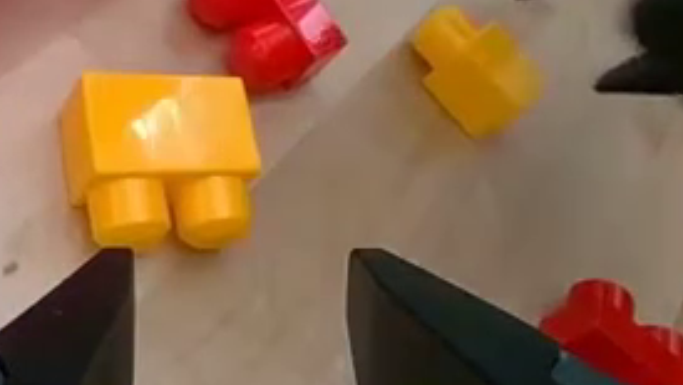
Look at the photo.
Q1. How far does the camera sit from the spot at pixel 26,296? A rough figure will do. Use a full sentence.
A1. From the viewpoint of this photo, the spot at pixel 26,296 is 10 inches away.

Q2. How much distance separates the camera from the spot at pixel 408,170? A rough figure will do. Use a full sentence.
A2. The distance from the camera to the spot at pixel 408,170 is 15 inches.

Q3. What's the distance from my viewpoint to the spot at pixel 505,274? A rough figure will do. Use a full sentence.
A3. The distance from the camera to the spot at pixel 505,274 is 15 inches.

